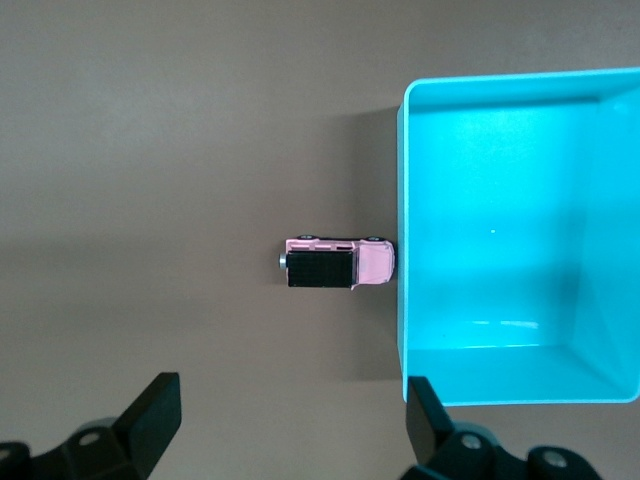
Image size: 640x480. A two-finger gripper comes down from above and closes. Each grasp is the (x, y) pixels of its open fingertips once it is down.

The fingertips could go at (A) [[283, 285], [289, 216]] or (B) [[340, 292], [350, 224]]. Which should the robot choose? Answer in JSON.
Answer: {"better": "B", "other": "off_balance"}

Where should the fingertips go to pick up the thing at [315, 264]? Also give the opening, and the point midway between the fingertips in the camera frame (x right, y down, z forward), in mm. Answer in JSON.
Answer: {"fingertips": [[335, 290], [337, 227]], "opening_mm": 76, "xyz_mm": [17, 21, 450]}

